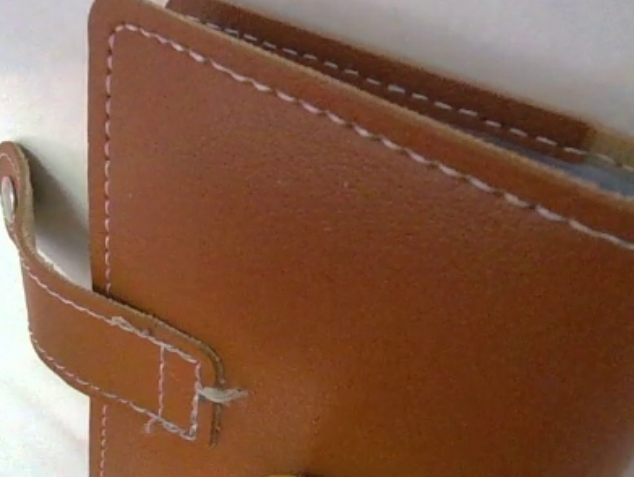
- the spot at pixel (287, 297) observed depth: 7.6cm
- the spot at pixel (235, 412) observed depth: 8.9cm
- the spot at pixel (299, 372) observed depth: 7.9cm
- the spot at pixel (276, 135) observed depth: 6.8cm
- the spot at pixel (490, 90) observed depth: 7.3cm
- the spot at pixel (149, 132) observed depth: 7.7cm
